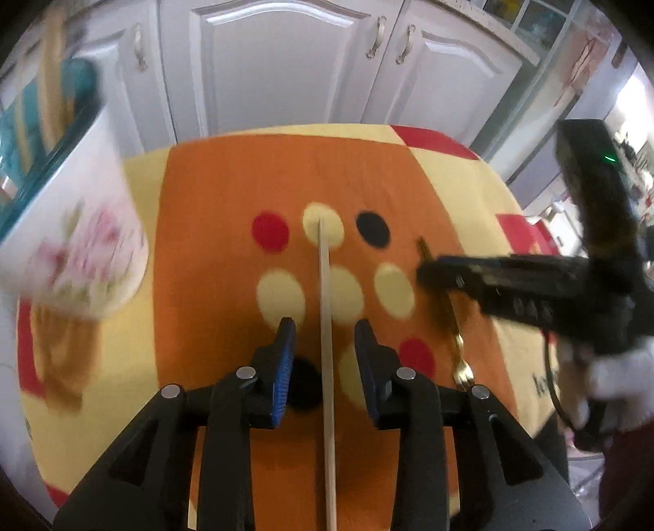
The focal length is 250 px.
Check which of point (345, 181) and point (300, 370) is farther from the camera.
point (345, 181)
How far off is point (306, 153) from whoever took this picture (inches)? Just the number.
8.8
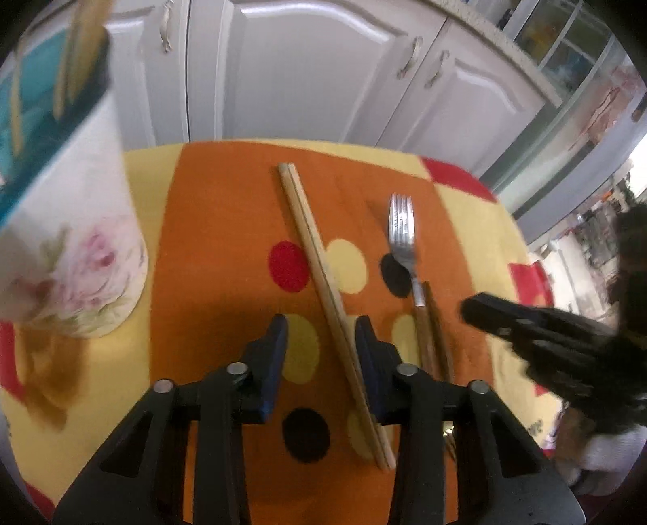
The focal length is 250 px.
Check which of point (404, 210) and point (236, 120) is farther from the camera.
point (236, 120)
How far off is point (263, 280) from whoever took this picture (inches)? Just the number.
6.0
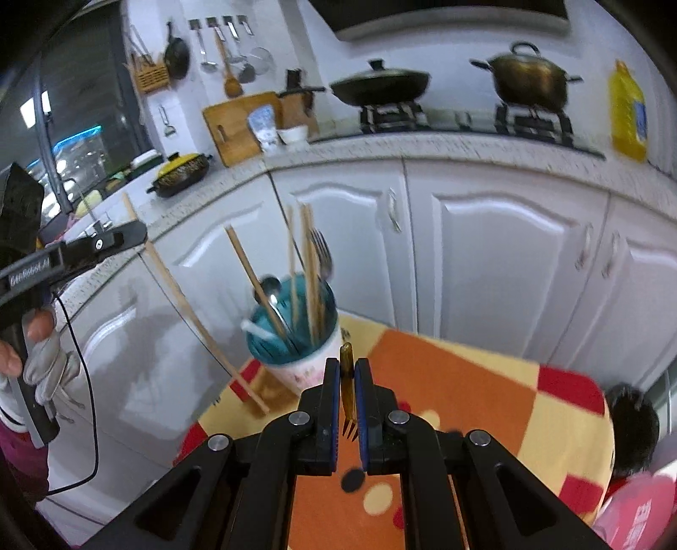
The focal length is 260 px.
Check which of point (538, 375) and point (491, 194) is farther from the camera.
point (491, 194)
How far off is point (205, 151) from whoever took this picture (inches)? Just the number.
36.5
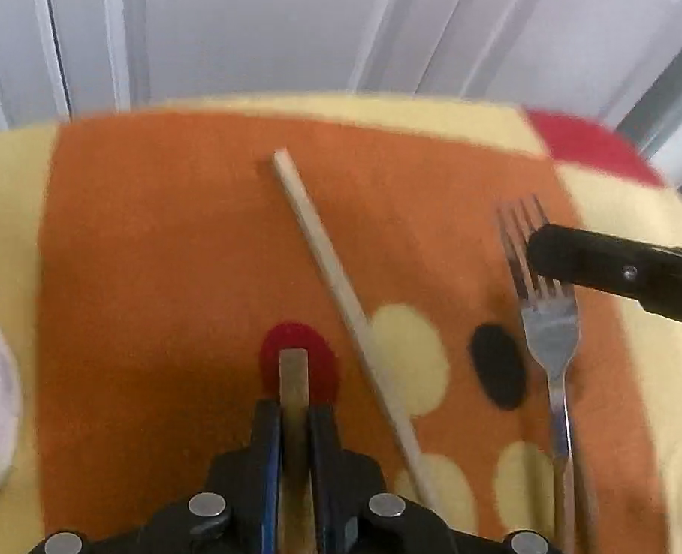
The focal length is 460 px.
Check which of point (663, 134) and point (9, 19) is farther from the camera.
point (663, 134)
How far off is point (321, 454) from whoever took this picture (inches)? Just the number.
3.8
